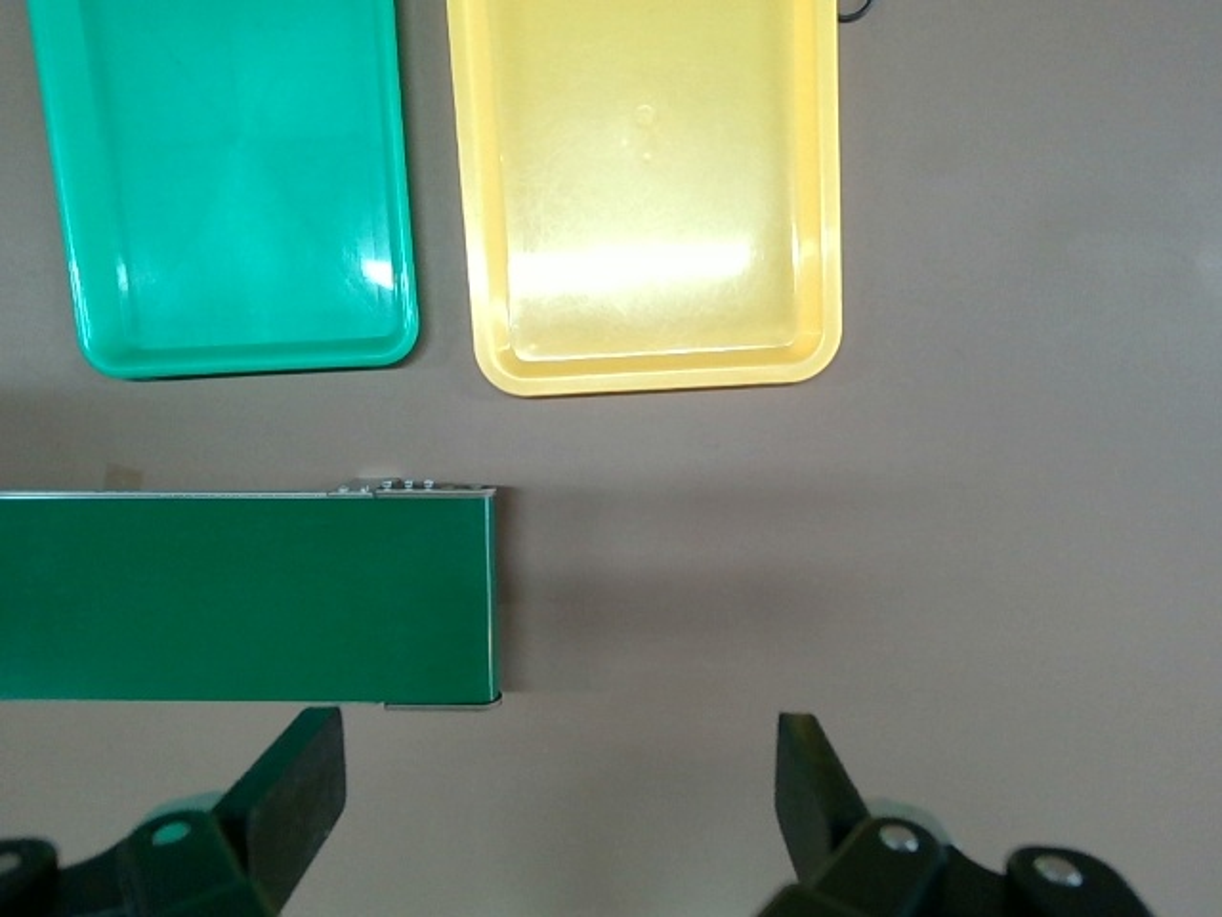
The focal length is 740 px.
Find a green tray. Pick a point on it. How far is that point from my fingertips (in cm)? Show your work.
Where the fingertips would meet: at (567, 730), depth ~ 16.4 cm
Green tray: at (226, 132), depth ~ 53.9 cm
Ahead = object depth - fingertip depth = 53.9 - 16.4 = 37.5 cm
Right of the fingertips ~ -27.6 cm
Down from the fingertips ~ -30.2 cm
Total distance = sqrt(ahead**2 + right**2 + down**2) = sqrt(37.5**2 + (-27.6)**2 + (-30.2)**2) = 55.5 cm
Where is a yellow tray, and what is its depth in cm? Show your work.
Location: (652, 144)
Opposite edges: (464, 198), (838, 192)
Apparent size = sqrt((838 - 464)**2 + (198 - 192)**2) = 374 px
Physical size ~ 26.6 cm
Depth = focal length * physical size / apparent size = 740 * 26.6 / 374 = 52.6 cm
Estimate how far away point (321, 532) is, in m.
0.512
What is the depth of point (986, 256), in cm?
54.3
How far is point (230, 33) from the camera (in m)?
0.530
